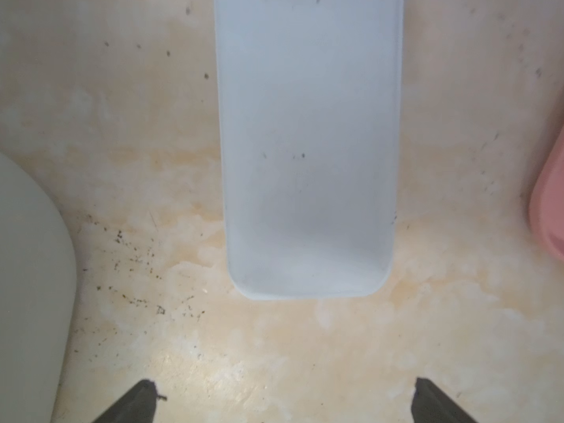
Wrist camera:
1. Ranking the spot at pixel [353, 95] and the spot at pixel [219, 285] by distance from the camera, which comes out farther? Answer in a sentence.
Seen from the camera, of the spot at pixel [353, 95] and the spot at pixel [219, 285] the further one is the spot at pixel [219, 285].
2. In this photo, does the spot at pixel [94, 170] lie less than 32 cm from the point the shot was taken from?
Yes
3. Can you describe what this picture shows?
A pale rounded rectangular object lies on a cream, marbled surface with dark specks, with a whitish curved object partly visible on the left, a pink one on the right, and two dark gripper tips at the bottom.
4. is the spot at pixel [278, 94] nearer to camera compared to the spot at pixel [163, 19]
Yes
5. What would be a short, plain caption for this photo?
Pale box on a speckled surface
6. How far off is the pale-grey rectangular plastic pencil case at [307, 147] from whoever took this picture, in centimeters? Answer in a sentence.
The distance from the camera to the pale-grey rectangular plastic pencil case at [307, 147] is 12.8 cm.
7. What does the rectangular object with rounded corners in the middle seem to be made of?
Smooth plastic
